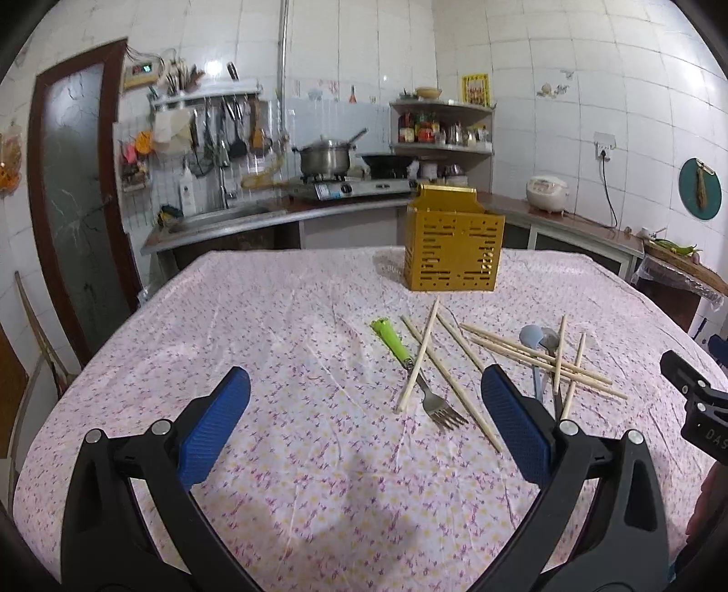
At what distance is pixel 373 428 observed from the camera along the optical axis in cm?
21.6

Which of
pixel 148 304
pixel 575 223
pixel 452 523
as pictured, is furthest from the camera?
pixel 575 223

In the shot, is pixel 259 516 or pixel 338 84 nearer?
pixel 259 516

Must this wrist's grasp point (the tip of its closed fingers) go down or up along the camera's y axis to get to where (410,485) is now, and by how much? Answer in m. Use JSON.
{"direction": "down", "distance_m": 0.106}

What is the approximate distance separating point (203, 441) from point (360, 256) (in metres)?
0.516

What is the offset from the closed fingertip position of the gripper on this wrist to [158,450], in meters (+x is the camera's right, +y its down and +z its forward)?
(-0.056, 0.009, -0.078)

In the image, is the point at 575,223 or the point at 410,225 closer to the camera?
the point at 410,225

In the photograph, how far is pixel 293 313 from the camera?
37.6cm

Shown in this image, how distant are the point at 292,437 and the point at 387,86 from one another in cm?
209.8

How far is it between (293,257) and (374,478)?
48.2cm

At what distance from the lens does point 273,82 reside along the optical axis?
1.185 meters

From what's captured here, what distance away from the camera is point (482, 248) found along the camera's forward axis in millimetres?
418

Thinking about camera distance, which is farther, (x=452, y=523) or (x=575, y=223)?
(x=575, y=223)

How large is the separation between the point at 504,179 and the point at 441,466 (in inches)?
78.64

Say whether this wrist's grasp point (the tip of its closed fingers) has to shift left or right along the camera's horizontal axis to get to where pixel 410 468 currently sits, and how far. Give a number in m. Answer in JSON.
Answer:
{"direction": "right", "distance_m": 0.035}

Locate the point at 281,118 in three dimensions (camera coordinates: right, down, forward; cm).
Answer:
(-44.7, -94.1, 129.0)

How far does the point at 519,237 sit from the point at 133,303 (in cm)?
207.8

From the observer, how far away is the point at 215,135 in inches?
43.69

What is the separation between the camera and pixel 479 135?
1630 millimetres

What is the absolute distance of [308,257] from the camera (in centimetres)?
57.9

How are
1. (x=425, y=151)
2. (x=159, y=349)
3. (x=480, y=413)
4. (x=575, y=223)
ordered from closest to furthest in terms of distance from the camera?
(x=480, y=413) < (x=159, y=349) < (x=575, y=223) < (x=425, y=151)

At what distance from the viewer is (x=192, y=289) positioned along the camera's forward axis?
43.1 cm

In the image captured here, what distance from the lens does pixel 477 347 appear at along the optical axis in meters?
0.311

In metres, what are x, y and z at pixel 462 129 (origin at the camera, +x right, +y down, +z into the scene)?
(0.684, -1.110, 1.622)

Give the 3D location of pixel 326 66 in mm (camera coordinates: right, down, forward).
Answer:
(-223, -1366, 1308)

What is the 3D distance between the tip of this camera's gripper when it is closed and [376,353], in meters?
0.179

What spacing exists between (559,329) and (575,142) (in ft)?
5.331
